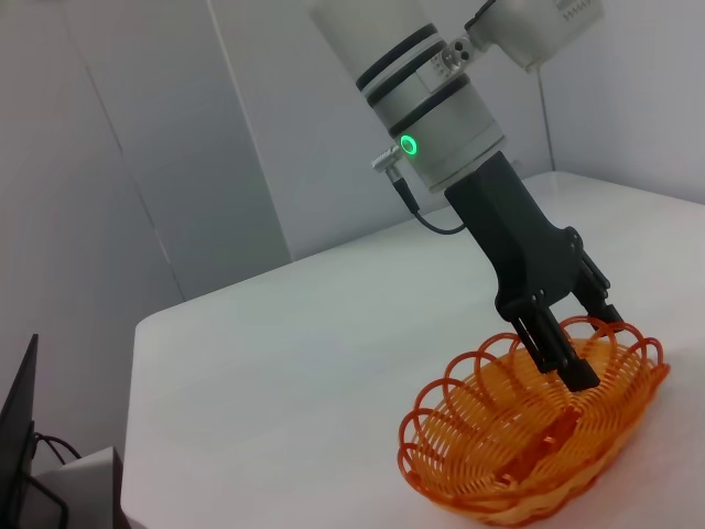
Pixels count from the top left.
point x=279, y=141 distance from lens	85 centimeters
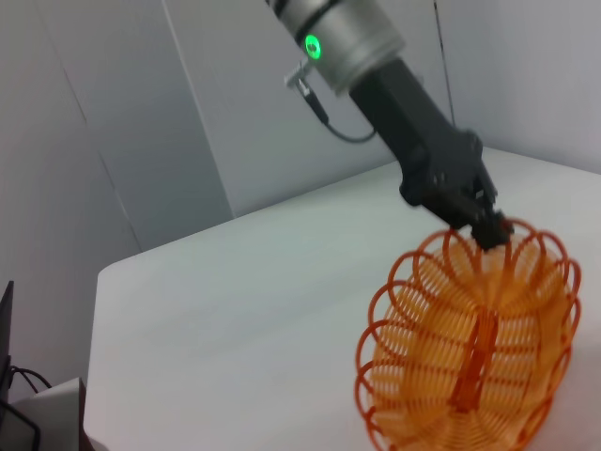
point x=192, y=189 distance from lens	118 centimeters
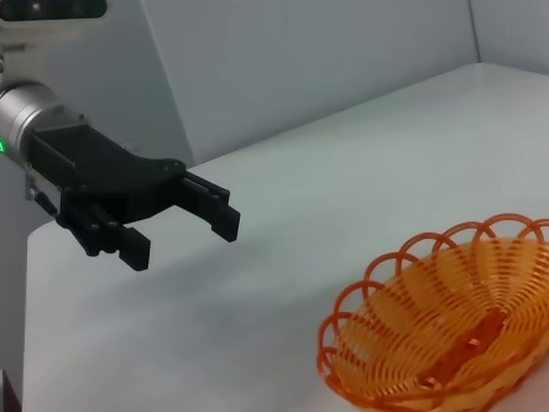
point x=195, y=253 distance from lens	69 centimeters
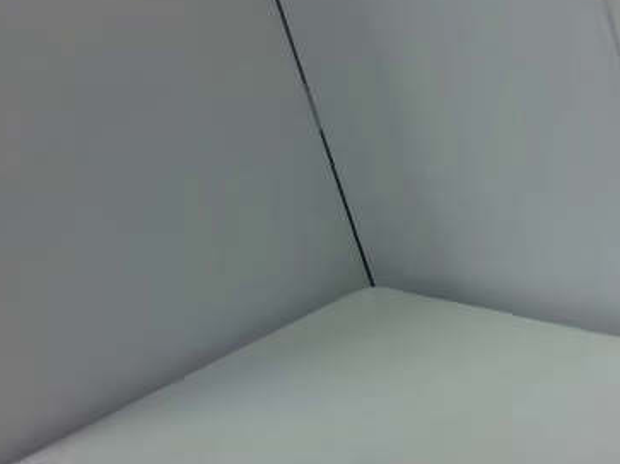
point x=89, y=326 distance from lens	90 centimeters
